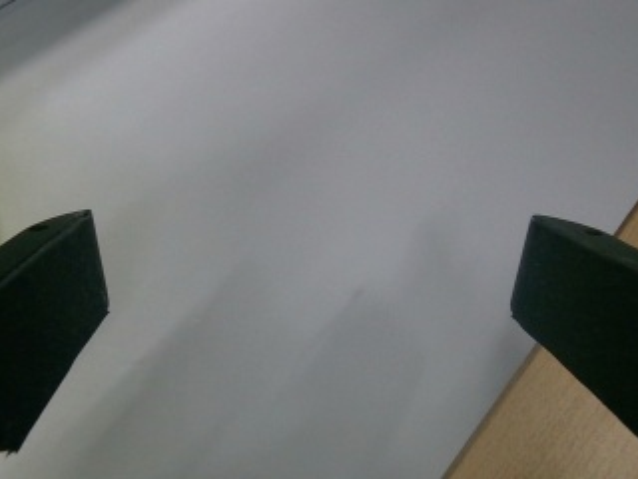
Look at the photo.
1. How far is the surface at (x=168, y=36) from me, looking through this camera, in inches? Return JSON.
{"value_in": 7.0}
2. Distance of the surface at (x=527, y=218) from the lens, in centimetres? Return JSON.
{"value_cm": 14.6}
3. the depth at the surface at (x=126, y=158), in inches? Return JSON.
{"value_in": 5.9}
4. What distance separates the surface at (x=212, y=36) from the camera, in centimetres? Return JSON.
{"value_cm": 18.0}
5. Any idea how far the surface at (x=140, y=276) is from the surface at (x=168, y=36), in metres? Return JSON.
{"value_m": 0.110}
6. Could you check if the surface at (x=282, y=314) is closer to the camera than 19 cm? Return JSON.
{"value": true}
